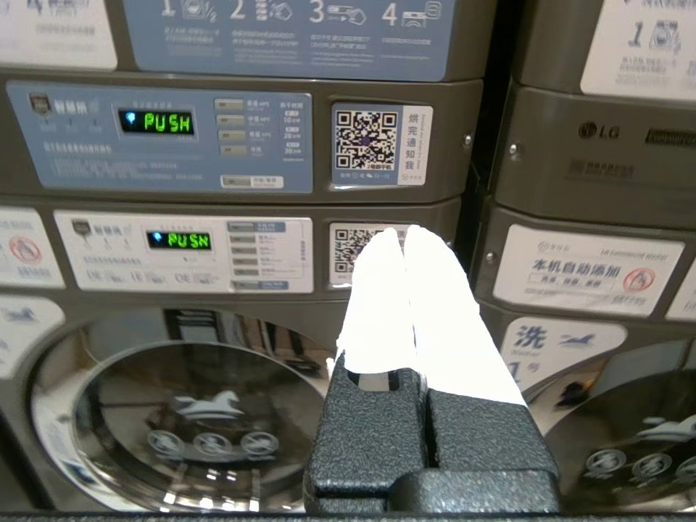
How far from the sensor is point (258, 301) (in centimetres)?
59.6

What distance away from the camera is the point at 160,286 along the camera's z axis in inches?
22.80

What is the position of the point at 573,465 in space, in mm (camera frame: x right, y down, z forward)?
(375, 341, 769)

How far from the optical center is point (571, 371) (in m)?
0.633

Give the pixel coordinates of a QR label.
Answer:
(351, 243)

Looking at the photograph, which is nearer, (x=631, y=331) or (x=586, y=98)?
(x=586, y=98)

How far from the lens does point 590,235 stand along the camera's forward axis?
516 millimetres

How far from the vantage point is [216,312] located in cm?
61.3

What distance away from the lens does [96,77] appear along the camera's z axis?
442 millimetres

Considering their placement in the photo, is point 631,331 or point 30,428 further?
point 30,428

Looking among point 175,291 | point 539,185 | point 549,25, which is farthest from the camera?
point 175,291

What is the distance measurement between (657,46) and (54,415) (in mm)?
890

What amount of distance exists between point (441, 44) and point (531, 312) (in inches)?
13.19

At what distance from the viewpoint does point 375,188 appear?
514 millimetres

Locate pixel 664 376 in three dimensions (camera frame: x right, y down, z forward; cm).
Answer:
(44.9, 16.4, 65.2)

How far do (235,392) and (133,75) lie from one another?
0.462 meters

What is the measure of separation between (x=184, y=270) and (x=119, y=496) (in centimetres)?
51.1

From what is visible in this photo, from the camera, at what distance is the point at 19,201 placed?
1.700 ft
